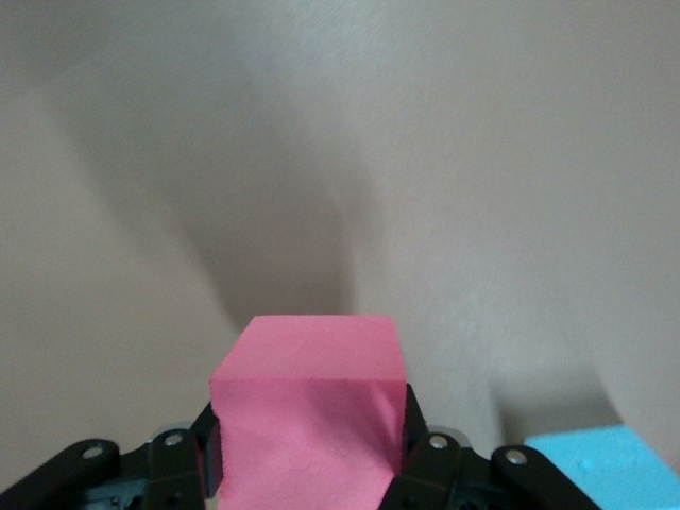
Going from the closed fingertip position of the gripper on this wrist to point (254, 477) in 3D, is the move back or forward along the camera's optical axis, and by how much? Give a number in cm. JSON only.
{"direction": "back", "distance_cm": 3.9}

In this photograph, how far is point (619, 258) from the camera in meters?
0.217

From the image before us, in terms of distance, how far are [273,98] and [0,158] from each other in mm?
154

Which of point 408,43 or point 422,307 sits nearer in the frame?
point 408,43

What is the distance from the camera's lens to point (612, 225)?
0.214m

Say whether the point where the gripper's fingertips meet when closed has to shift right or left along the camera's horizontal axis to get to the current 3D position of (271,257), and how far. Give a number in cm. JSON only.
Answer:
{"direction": "left", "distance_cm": 2.9}

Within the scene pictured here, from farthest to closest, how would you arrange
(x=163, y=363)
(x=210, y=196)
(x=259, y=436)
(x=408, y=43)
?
(x=163, y=363) → (x=210, y=196) → (x=408, y=43) → (x=259, y=436)

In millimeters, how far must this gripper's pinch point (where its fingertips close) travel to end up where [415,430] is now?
53

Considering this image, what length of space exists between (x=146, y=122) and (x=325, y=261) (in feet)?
0.391

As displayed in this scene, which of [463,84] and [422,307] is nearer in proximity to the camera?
[463,84]

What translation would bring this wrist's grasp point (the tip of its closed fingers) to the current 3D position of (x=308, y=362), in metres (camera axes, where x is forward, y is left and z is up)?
(-0.035, 0.001, 0.030)

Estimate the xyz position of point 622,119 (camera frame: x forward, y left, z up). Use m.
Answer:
(0.203, -0.138, 0.070)

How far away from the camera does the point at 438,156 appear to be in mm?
211

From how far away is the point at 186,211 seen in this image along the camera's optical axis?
223 millimetres

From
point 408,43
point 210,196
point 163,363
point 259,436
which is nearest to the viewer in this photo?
point 259,436

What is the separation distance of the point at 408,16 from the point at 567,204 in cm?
12.4

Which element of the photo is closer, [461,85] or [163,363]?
[461,85]

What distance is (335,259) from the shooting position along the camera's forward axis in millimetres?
225

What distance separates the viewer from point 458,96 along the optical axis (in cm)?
20.4

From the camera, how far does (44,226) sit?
0.229m

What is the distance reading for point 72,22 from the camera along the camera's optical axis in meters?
0.206

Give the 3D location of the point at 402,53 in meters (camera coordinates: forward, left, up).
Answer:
(0.201, -0.029, 0.101)

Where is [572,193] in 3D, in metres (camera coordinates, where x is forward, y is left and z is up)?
(0.211, -0.118, 0.034)

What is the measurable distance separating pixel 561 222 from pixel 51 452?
335mm

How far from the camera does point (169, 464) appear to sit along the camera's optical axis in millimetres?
101

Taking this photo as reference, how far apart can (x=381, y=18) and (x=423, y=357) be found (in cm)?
17.8

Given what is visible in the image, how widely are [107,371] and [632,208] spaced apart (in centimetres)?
30.8
